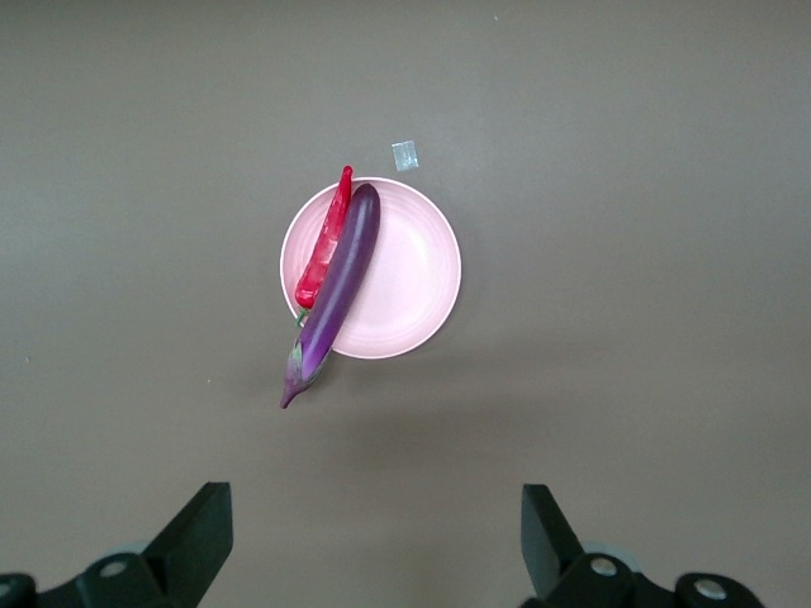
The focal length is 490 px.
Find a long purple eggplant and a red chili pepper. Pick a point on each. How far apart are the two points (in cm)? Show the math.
Long purple eggplant: pixel (361, 227), depth ~ 50.8 cm
Red chili pepper: pixel (313, 275), depth ~ 53.1 cm
Offset in the image plane ~ 7.2 cm
Depth offset = 53.1 - 50.8 = 2.3 cm
Distance = sqrt(offset in the image plane**2 + depth offset**2) = sqrt(7.2**2 + 2.3**2) = 7.6 cm
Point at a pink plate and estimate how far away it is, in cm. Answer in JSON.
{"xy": [409, 290], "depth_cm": 54.9}
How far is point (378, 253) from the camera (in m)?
0.55
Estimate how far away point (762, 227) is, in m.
0.53
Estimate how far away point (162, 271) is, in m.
0.57
